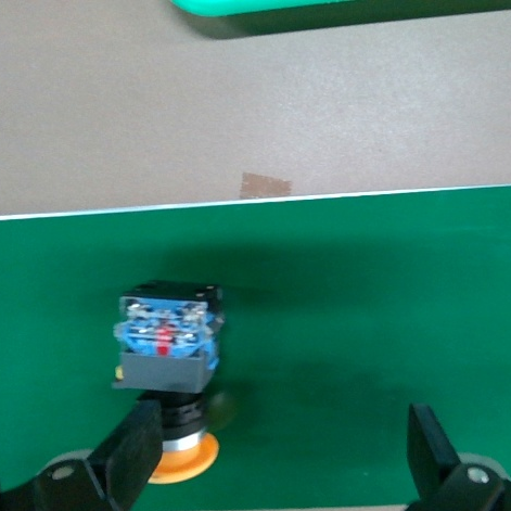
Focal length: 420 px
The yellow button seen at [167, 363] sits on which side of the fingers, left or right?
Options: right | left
left
